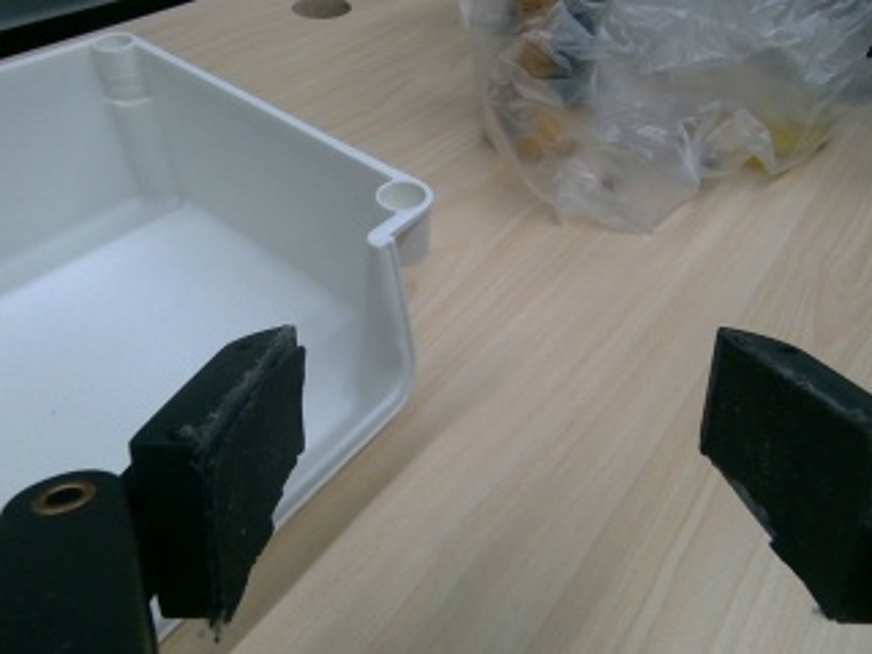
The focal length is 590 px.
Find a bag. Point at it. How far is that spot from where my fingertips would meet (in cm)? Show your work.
Where the fingertips would meet: at (502, 366), depth ~ 11.4 cm
Bag: at (647, 94), depth ~ 29.6 cm
Forward = object depth - fingertip depth = 29.6 - 11.4 = 18.2 cm
Right of the fingertips ~ 8.8 cm
Down from the fingertips ~ -12.5 cm
Distance = sqrt(forward**2 + right**2 + down**2) = sqrt(18.2**2 + 8.8**2 + (-12.5)**2) = 23.8 cm
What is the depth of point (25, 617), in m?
0.048
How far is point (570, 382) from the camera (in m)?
0.250
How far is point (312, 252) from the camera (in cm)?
26.1
